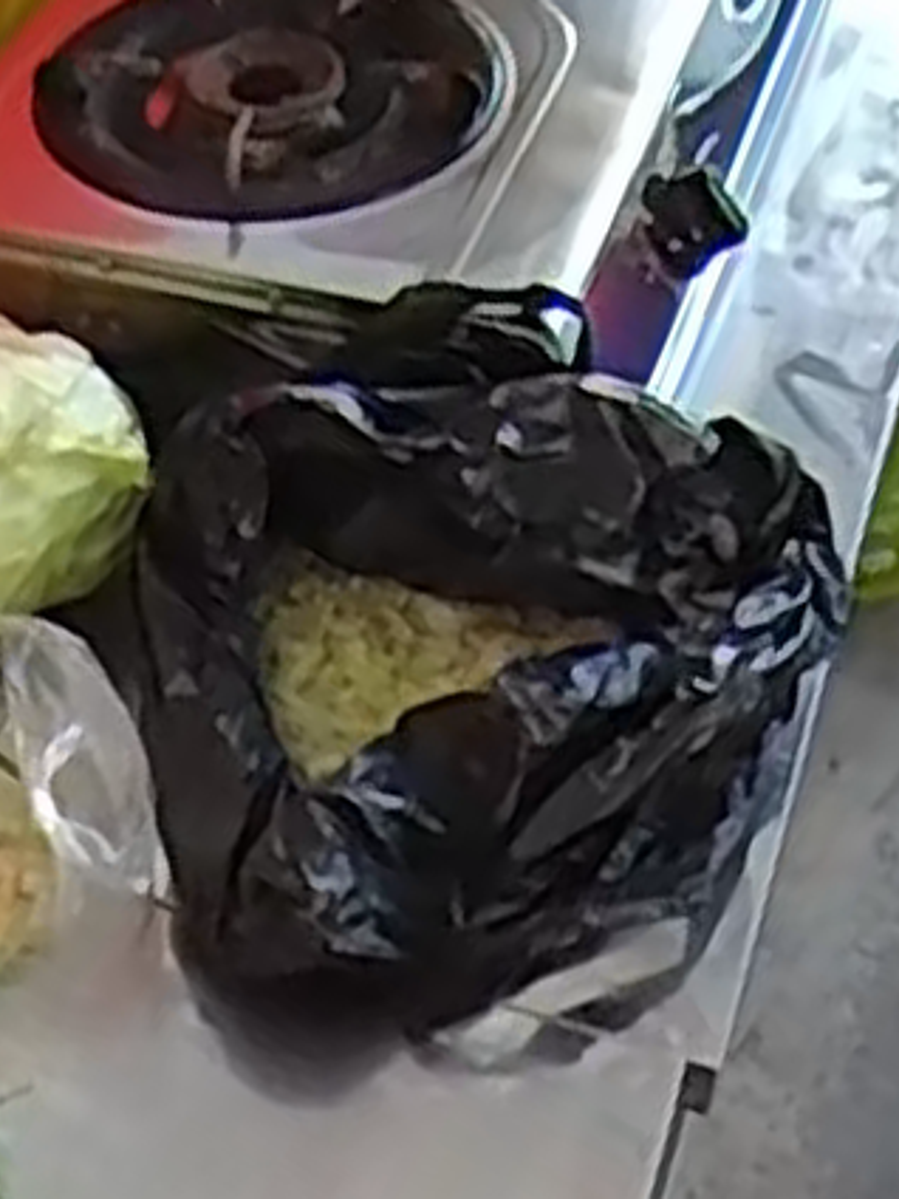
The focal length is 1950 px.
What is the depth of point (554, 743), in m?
0.677
